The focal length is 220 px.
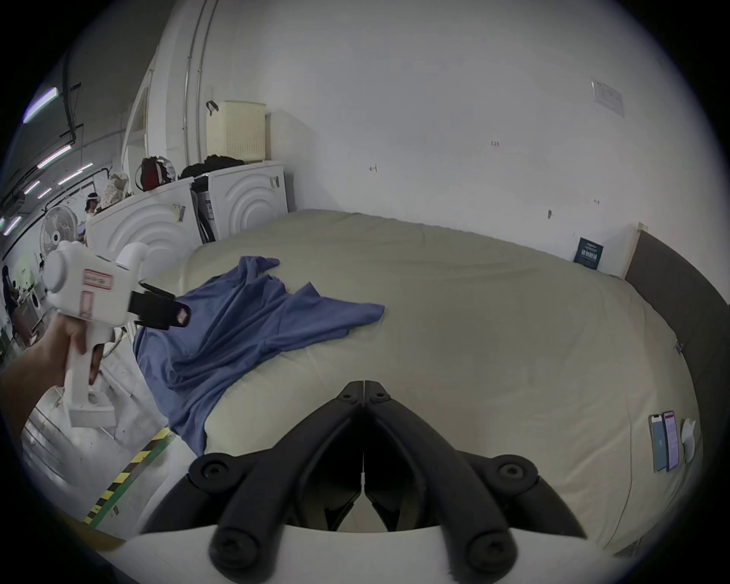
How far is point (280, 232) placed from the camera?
87.0 centimetres

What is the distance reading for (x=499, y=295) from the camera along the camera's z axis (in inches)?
18.51

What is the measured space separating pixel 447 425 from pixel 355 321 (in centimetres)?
23.6

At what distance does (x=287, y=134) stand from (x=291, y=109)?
191 millimetres

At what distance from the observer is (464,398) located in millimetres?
263

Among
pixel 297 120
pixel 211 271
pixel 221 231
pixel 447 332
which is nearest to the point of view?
pixel 447 332

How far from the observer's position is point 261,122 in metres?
1.108

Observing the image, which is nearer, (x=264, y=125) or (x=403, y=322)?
(x=403, y=322)

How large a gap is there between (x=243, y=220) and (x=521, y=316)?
1323mm

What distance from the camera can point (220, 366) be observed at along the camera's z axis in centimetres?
29.6

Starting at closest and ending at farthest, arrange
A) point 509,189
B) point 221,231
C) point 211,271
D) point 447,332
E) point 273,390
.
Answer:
point 273,390 < point 447,332 < point 211,271 < point 509,189 < point 221,231

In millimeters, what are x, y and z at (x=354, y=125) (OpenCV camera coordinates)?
(-63, -966, 1007)

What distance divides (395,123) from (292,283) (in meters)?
1.020

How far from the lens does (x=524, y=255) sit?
0.710 metres

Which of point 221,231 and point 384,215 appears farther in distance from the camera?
point 384,215

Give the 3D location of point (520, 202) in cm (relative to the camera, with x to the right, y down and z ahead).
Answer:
(77.1, -44.7, 83.0)

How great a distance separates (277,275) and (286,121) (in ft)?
4.436

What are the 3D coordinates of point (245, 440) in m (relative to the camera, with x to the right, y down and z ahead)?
(-0.155, 0.192, 0.207)

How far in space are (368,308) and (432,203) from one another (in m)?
0.881

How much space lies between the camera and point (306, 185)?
4.449ft

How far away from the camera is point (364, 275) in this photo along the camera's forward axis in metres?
0.548

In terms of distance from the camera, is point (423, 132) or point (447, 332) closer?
point (447, 332)

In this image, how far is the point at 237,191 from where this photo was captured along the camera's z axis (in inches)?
38.15
